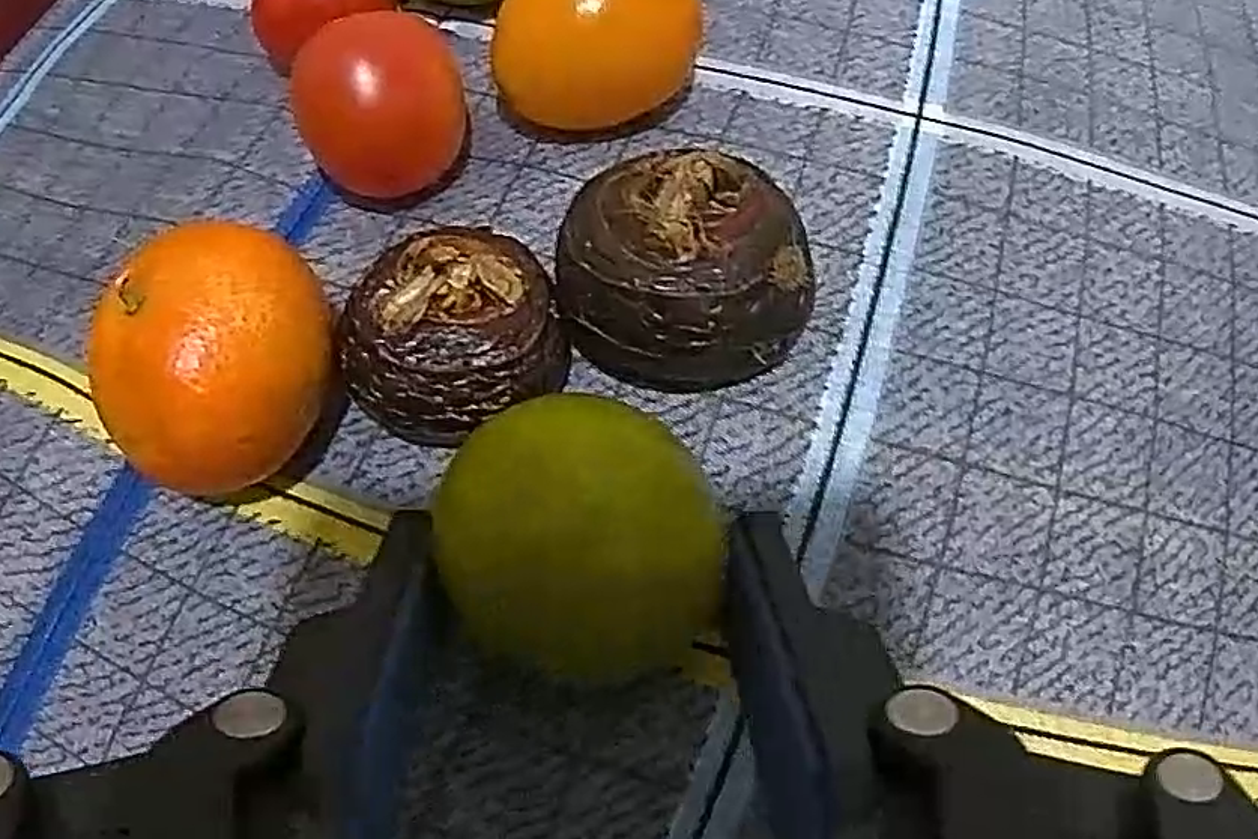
Camera-relative depth: does the orange tomato at pixel (598,29) move closer or farther to get to the round green fruit at pixel (582,531)?
(a) closer
(b) farther
=> (a) closer
In the camera's frame, what displacement brings the dark brown fruit at pixel (681,260) to where the orange tomato at pixel (598,29) is? Give left/right, up/down and forward/back.
(a) 11mm left, 41mm down, 26mm forward
(b) 11mm left, 41mm up, 26mm forward
=> (b) 11mm left, 41mm up, 26mm forward
Assess: is the round green fruit at pixel (582,531) narrow enough for a finger spread of 50mm?
(a) Yes
(b) No
=> (a) Yes
